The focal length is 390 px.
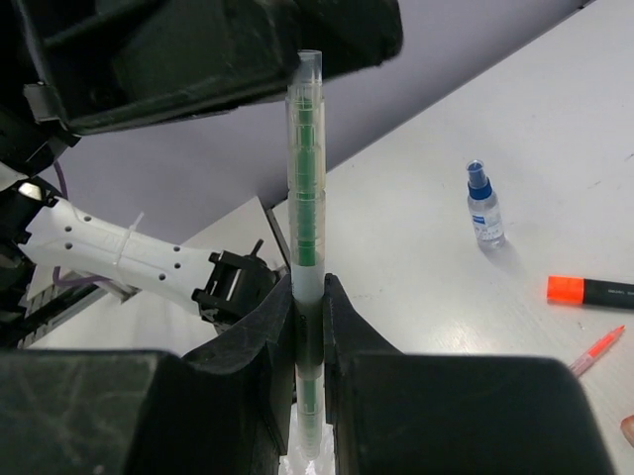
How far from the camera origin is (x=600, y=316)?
1.230 ft

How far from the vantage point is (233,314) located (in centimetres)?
40.5

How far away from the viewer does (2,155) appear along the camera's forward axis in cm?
22.1

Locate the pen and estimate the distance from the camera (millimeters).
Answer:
(305, 148), 96 millimeters

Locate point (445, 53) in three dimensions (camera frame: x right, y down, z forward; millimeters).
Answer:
(212, -321, 686)

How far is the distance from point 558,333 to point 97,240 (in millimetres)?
480

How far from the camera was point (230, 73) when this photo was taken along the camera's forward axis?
0.08 metres

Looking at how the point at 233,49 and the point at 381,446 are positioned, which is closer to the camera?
the point at 381,446

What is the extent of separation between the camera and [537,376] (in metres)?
0.03

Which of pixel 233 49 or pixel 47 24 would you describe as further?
pixel 47 24

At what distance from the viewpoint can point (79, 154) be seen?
57.3 centimetres

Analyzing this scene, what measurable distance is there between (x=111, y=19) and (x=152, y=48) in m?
0.01

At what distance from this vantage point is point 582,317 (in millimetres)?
381

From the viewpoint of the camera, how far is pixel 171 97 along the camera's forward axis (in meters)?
0.09

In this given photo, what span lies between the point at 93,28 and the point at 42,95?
32 mm

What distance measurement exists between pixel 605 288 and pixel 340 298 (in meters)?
0.37

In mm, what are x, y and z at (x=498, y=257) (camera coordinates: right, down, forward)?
(204, 27, 458)

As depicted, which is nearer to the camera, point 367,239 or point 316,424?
point 316,424
